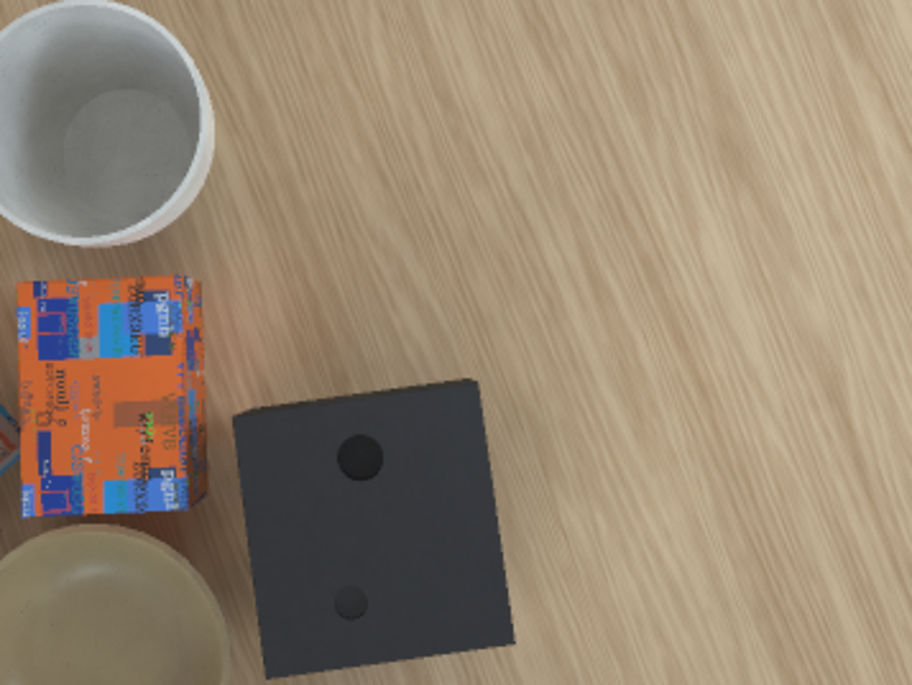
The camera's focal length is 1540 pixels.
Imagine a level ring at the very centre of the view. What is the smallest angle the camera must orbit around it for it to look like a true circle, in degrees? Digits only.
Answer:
2
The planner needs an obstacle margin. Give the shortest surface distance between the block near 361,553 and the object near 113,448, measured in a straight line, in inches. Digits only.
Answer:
0.8
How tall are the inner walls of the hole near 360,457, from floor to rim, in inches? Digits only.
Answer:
0.6
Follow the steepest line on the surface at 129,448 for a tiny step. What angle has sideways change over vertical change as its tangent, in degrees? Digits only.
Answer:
90
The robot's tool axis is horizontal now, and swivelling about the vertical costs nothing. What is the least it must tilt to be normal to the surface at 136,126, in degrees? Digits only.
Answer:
90
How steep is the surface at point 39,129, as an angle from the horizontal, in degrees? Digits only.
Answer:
71
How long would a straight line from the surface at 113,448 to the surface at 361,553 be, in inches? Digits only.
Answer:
4.0
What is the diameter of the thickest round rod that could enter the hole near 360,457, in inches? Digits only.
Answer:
0.7
